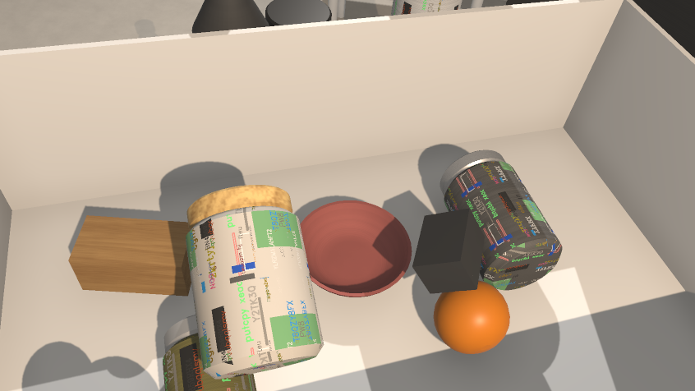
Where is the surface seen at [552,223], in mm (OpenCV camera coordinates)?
(206, 28, 586)

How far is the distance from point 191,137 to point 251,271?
0.225 meters

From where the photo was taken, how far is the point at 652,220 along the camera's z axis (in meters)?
0.571

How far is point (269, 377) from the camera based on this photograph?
0.460 meters

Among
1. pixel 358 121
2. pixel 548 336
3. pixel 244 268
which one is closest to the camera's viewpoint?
pixel 244 268

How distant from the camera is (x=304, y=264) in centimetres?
38.4

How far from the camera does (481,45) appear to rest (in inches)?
21.81

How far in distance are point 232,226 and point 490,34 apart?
323 mm

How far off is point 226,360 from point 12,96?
0.923ft

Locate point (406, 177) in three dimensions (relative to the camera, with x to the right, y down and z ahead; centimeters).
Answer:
(6.1, -1.8, 61.2)

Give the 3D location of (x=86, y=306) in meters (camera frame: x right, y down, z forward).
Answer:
(-0.216, 0.092, 0.487)

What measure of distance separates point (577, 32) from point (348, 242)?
1.004 feet

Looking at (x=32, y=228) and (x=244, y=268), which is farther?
(x=32, y=228)

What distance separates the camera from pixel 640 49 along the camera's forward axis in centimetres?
55.1

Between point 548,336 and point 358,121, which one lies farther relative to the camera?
point 358,121

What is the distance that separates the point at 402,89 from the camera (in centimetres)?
56.9

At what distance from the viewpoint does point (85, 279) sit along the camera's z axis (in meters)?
0.485

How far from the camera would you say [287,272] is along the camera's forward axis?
0.366 meters

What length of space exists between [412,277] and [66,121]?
1.067 ft

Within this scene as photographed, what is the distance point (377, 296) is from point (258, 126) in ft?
0.633

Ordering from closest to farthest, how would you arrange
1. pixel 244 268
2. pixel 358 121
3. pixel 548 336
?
1. pixel 244 268
2. pixel 548 336
3. pixel 358 121

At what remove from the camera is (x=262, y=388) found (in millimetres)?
454
